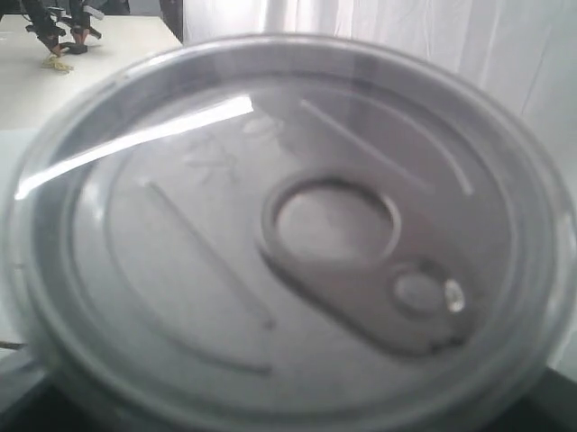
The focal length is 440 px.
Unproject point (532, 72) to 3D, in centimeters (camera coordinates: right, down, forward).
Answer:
(25.9, -13.2, 47.4)

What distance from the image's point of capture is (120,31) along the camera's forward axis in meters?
2.071

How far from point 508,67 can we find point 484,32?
57 millimetres

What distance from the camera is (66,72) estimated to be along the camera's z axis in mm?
1467

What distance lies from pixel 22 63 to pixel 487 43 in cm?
151.0

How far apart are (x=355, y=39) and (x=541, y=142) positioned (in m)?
0.402

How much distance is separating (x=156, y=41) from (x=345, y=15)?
1.383 metres

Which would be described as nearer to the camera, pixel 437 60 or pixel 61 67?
pixel 437 60

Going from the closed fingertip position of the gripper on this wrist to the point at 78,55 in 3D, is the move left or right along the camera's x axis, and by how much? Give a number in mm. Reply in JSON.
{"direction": "left", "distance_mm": 768}

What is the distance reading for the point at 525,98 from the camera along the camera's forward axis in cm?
48.6

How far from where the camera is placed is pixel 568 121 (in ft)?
1.459

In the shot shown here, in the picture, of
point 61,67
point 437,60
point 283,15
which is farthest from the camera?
point 61,67

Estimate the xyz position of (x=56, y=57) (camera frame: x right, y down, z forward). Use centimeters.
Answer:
(-81.7, -49.6, 158.7)

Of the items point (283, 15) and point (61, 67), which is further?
point (61, 67)

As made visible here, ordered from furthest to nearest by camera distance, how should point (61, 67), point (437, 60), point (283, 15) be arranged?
point (61, 67) → point (283, 15) → point (437, 60)

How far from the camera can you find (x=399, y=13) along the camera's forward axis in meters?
0.661

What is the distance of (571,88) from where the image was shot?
1.439 feet

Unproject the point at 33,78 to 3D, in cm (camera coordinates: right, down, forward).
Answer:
(-77.6, -36.3, 137.4)

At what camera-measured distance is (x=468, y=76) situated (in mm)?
556

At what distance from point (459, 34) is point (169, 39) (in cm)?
170.6

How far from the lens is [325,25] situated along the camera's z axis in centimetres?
86.7

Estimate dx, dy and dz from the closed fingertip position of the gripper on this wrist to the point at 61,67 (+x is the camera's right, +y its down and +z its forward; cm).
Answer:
(-75.3, -46.7, 137.8)

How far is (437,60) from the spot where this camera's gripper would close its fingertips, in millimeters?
564

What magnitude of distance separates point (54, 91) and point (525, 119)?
125.2 centimetres

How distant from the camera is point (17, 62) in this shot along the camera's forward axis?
150.5 centimetres
